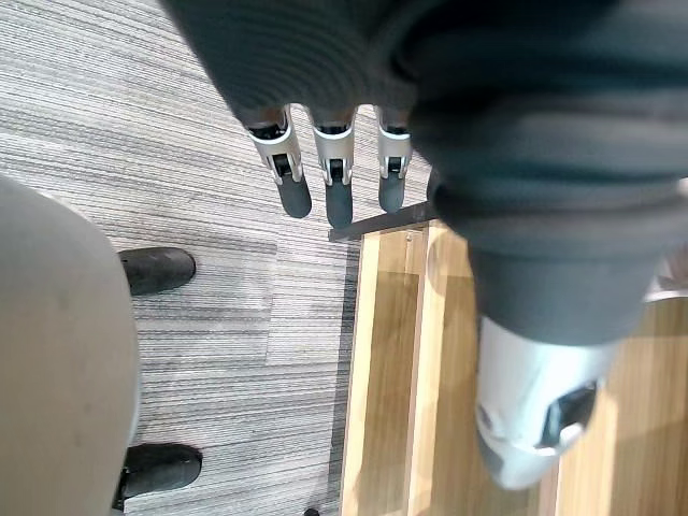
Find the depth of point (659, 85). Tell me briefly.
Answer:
Point (659, 85) sits 1.6 inches from the camera.
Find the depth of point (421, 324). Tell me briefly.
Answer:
Point (421, 324) sits 15.1 inches from the camera.
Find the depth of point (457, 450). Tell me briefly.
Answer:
Point (457, 450) sits 14.8 inches from the camera.
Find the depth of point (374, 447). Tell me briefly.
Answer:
Point (374, 447) sits 21.2 inches from the camera.
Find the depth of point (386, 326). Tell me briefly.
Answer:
Point (386, 326) sits 21.5 inches from the camera.
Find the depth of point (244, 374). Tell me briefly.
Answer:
Point (244, 374) sits 21.7 inches from the camera.
